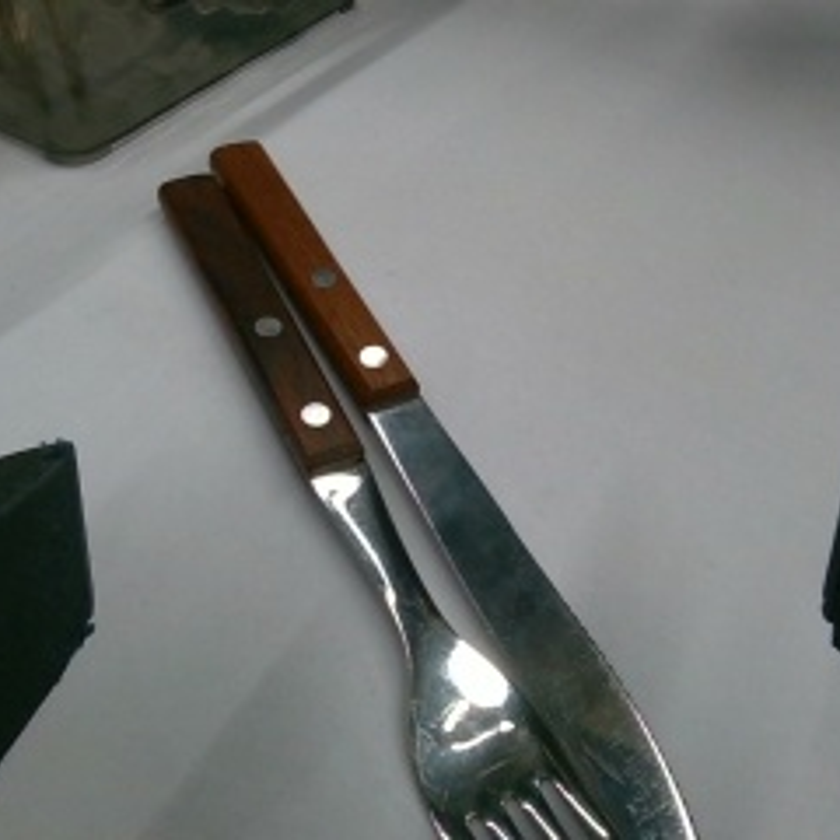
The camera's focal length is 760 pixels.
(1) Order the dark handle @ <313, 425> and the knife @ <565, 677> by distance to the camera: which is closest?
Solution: knife
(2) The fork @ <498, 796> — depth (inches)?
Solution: 4.6
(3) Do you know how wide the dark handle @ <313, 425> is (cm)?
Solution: 1.3
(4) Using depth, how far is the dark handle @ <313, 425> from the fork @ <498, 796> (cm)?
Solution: 7.3
